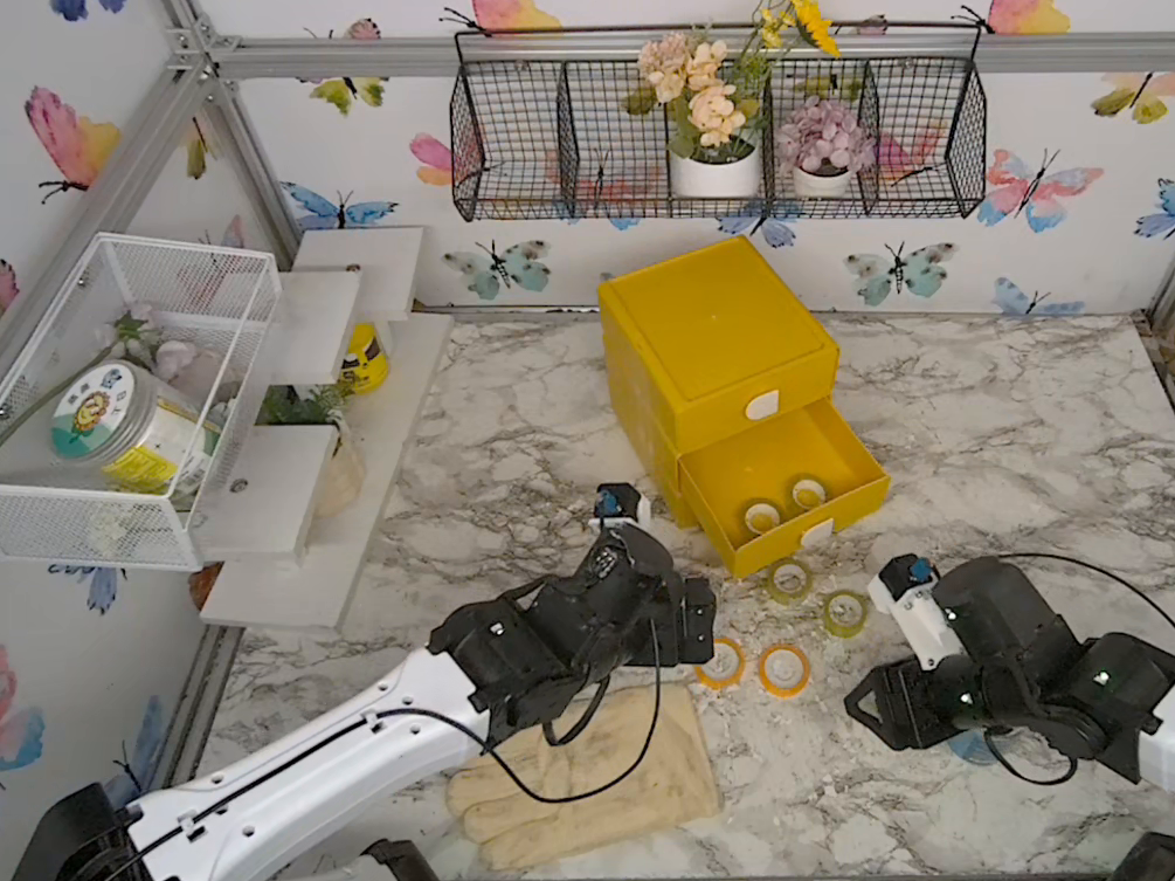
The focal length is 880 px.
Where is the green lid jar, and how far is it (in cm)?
(111, 407), 64.3 cm
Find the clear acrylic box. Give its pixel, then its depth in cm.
(116, 435), 63.3 cm
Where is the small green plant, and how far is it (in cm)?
(280, 406), 97.5 cm
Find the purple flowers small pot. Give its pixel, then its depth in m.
(822, 140), 0.887 m
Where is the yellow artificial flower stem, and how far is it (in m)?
(785, 8), 0.838 m
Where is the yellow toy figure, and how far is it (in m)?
(370, 366), 1.095 m
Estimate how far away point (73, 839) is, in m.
0.41
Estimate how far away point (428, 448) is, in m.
1.10
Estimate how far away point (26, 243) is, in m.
0.75
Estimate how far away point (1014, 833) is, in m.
0.82
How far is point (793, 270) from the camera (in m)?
1.22
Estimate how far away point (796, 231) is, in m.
1.18
